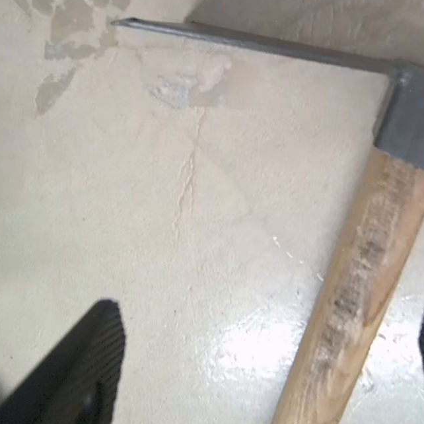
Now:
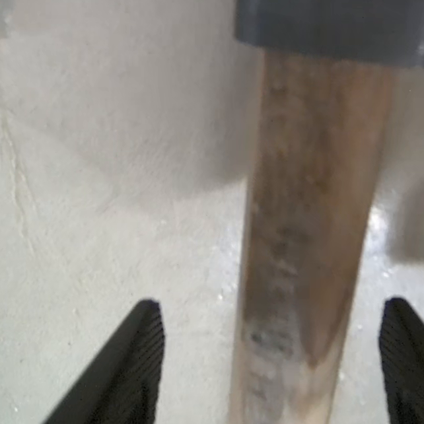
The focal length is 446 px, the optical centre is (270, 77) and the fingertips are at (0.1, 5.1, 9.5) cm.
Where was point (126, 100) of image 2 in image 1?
[276, 160]
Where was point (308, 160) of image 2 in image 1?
[391, 209]
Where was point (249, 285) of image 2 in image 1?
[340, 271]
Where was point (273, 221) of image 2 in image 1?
[365, 237]
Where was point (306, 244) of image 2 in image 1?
[380, 252]
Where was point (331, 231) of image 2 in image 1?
[394, 249]
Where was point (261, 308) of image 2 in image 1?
[344, 285]
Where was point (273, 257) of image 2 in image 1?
[359, 256]
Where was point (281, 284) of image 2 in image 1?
[360, 272]
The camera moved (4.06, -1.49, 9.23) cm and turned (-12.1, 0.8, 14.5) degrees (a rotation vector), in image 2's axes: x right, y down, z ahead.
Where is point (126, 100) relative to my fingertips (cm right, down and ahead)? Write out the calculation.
Match in image 1: (276, 160)
Lens distortion: small
Without the rotation = (276, 160) rotated by (12.1, -0.8, -14.5) degrees = (278, 63)
Parallax in x = 278 - 126 = 152 px
Pixels from centre = 278 - 270 = 8 px
Depth = (focal length * move right - pixels from centre * move ahead) / parallax = (446 * 4.06 - 8 * 9.23) / 152 = (1810.76 - 73.84) / 152 = 1736.92 / 152 = 11.4 cm
Right of the camera = (x - centre x) * depth / focal length = (126 - 270) * 11.4 / 446 = -3.7 cm
Down from the camera = (y - centre y) * depth / focal length = (100 - 77) * 11.4 / 446 = 0.6 cm
Offset = (right, down, depth) - fingertips = (-3.7, 0.6, 11.4) - (0.1, 5.1, 9.5) = (-3.8, -4.5, 1.9) cm
Is that point where the fingertips would close? no
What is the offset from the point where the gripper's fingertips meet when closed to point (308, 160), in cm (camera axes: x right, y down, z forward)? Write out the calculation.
Match in image 1: (391, 209)
Lens distortion: small
Without the rotation = (391, 209) rotated by (12.1, -0.8, -14.5) degrees = (397, 80)
Parallax in x = 397 - 308 = 89 px
Pixels from centre = 397 - 270 = 127 px
Depth = (focal length * move right - pixels from centre * move ahead) / parallax = (446 * 4.06 - 127 * 9.23) / 89 = (1810.76 - 1172.21) / 89 = 638.55 / 89 = 7.2 cm
Right of the camera = (x - centre x) * depth / focal length = (308 - 270) * 7.2 / 446 = 0.6 cm
Down from the camera = (y - centre y) * depth / focal length = (160 - 77) * 7.2 / 446 = 1.3 cm
Offset = (right, down, depth) - fingertips = (0.6, 1.3, 7.2) - (0.1, 5.1, 9.5) = (0.5, -3.8, -2.3) cm
Is that point where the fingertips would close? no
